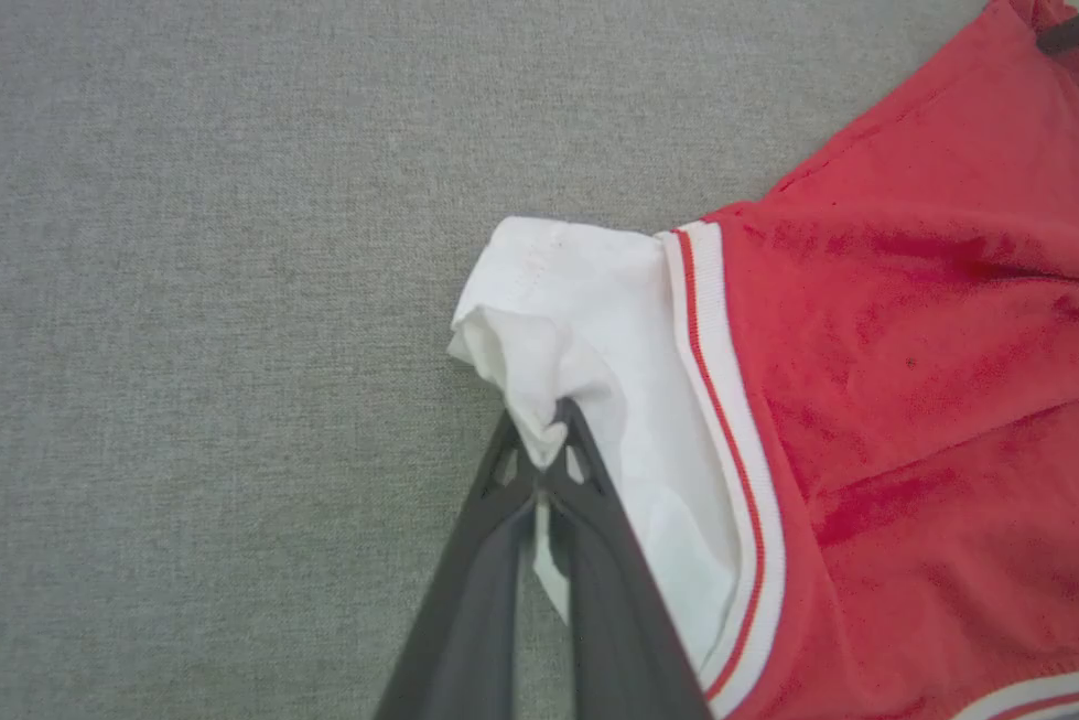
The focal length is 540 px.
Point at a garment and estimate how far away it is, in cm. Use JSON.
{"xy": [912, 437], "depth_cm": 16.7}
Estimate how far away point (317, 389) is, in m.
0.158
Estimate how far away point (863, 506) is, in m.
0.164
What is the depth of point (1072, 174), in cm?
20.8
